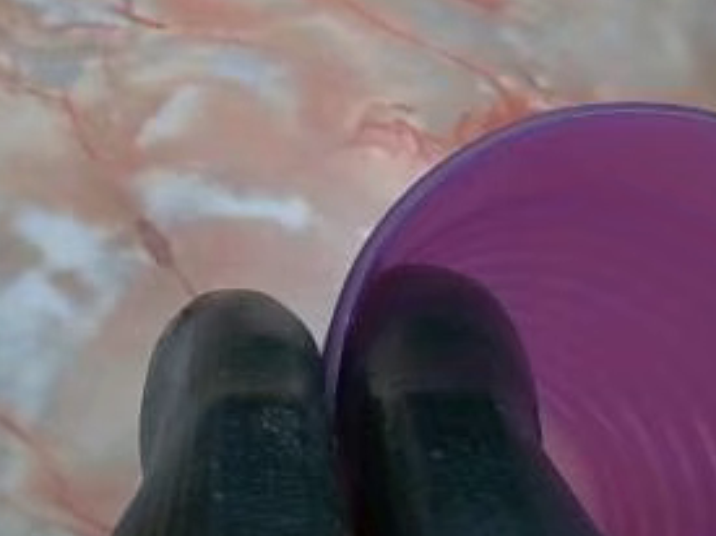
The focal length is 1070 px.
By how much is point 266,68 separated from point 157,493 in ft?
0.651

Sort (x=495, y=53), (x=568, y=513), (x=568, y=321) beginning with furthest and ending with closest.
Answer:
(x=495, y=53)
(x=568, y=321)
(x=568, y=513)

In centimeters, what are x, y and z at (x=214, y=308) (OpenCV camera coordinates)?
(-1.3, 0.4, 9.8)

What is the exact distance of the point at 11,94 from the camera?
0.776 feet

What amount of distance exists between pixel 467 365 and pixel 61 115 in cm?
17.7

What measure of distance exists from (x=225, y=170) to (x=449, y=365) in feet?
0.532

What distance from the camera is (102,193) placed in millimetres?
226

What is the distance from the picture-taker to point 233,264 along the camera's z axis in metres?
0.223

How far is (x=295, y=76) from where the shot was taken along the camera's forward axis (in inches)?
10.08

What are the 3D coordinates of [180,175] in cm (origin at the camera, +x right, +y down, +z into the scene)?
(-3.9, -2.0, 23.3)

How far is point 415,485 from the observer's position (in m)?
0.068

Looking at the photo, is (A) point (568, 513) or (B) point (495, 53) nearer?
(A) point (568, 513)

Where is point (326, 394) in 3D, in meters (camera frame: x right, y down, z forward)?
(-0.003, 0.011, 0.091)

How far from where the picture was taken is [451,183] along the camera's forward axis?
11.0cm

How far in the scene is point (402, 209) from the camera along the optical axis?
10.5 cm

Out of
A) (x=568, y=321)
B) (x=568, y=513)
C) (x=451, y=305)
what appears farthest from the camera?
(x=568, y=321)

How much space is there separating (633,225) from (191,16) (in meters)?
0.163

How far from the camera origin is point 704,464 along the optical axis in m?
0.140

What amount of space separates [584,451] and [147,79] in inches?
5.68

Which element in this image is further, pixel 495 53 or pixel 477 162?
pixel 495 53

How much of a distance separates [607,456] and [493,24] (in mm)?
158

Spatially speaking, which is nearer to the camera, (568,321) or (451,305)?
(451,305)

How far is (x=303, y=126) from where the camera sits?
0.814ft
